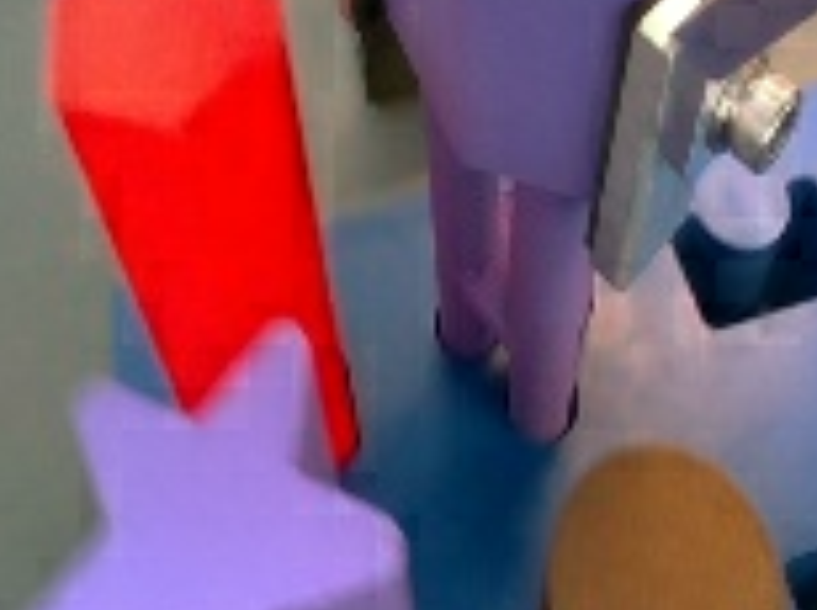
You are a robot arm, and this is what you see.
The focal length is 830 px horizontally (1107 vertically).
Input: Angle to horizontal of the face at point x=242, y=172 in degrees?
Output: 88
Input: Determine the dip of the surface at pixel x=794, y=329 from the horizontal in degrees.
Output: 1
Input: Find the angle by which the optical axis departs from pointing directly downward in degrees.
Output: 35
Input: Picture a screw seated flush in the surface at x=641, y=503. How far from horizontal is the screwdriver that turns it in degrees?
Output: 89
